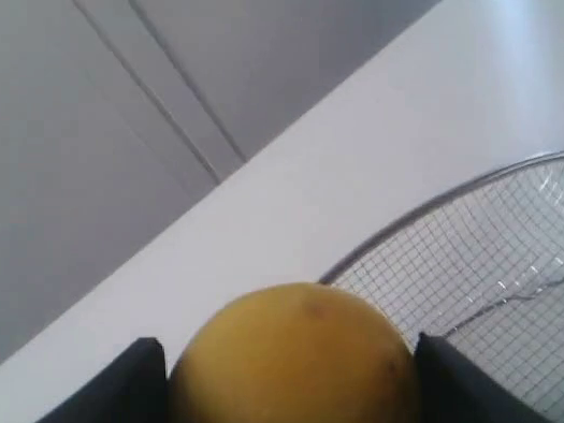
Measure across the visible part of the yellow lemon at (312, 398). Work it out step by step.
Real span ≈ 5.1 cm
Opposite edges: (170, 398), (419, 398)
Span in the image = 419 − 170 = 249 px
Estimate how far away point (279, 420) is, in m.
0.095
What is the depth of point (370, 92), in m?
0.502
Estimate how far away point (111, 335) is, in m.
0.493
